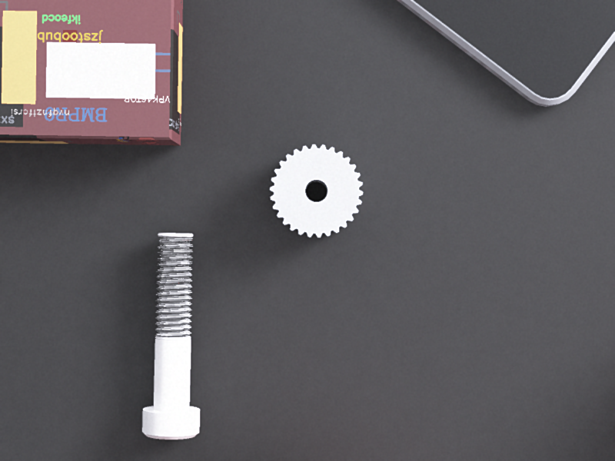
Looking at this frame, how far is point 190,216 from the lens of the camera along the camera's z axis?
415mm

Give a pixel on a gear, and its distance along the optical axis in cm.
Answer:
(320, 172), 39.4 cm

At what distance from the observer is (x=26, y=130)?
1.269 ft

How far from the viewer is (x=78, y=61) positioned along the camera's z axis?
38.7 centimetres

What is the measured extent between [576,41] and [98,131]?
0.518 feet

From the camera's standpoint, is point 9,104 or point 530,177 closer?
point 9,104

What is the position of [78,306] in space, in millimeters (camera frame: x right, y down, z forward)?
(-77, 26, 415)

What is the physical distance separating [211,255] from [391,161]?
6.8 centimetres

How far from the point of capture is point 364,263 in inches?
16.35

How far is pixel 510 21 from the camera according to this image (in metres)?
0.407

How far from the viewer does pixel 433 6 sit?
0.407 m

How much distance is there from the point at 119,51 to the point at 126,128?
2.4 cm

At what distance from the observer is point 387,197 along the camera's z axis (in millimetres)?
415

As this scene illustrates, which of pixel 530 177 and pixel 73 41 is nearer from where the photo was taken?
pixel 73 41

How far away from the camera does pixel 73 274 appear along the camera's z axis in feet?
1.363

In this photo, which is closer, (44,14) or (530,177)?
(44,14)

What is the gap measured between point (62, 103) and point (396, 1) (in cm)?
11.6

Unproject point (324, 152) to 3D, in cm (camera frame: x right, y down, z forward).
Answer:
(0.5, -2.5, 39.4)
